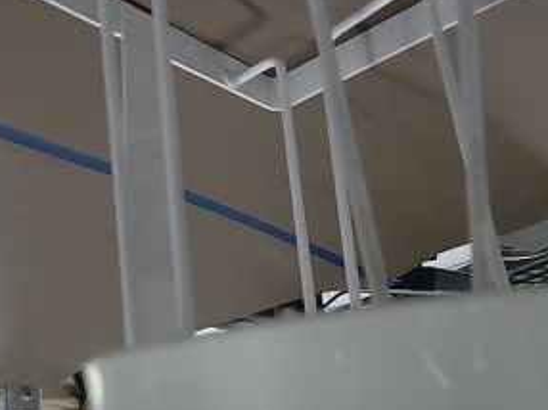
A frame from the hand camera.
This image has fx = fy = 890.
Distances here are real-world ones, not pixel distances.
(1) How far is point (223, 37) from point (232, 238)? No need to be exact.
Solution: They're about 8 in apart.
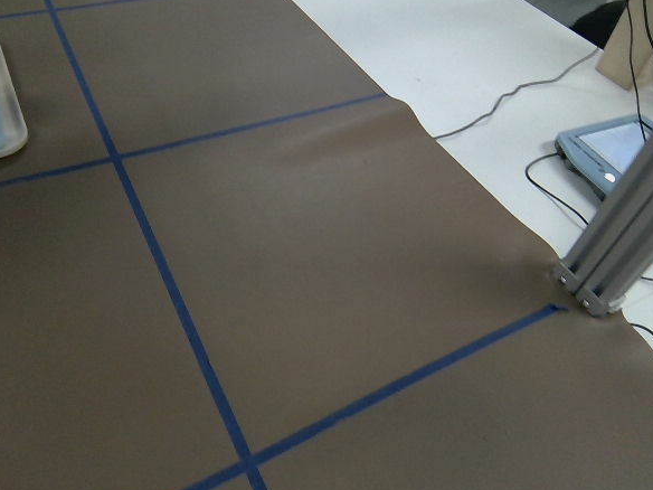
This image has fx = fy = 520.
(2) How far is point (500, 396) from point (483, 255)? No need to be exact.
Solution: They're about 7 in apart.
